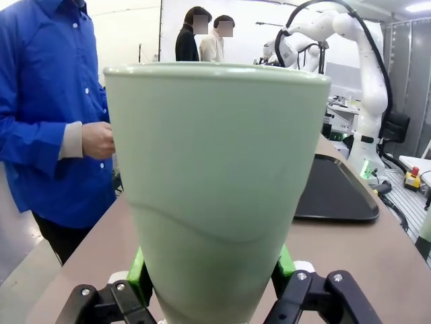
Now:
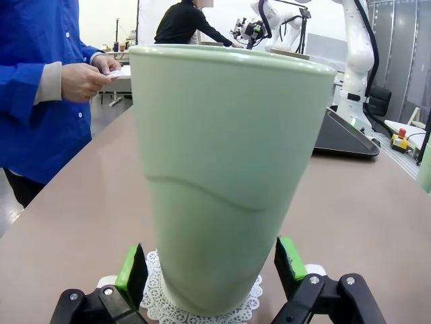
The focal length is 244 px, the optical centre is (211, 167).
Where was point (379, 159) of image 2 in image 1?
[380, 220]
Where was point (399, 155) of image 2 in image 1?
[411, 195]
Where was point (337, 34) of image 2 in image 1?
[355, 63]
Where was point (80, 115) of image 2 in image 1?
[102, 165]
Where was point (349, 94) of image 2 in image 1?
[363, 137]
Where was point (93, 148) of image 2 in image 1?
[114, 213]
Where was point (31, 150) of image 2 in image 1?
[57, 199]
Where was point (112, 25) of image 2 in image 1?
[135, 51]
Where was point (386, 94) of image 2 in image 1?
[404, 120]
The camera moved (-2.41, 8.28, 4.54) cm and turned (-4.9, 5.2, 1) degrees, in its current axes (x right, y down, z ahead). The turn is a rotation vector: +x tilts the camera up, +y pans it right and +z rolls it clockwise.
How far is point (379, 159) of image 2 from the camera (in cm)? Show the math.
Same point in image 1: (380, 220)
Lens distortion: too large to triangulate
Depth by eye ≈ 40.4 cm
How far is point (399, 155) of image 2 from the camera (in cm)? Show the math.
Same point in image 1: (411, 195)
Lens distortion: too large to triangulate
Depth by eye ≈ 85.2 cm
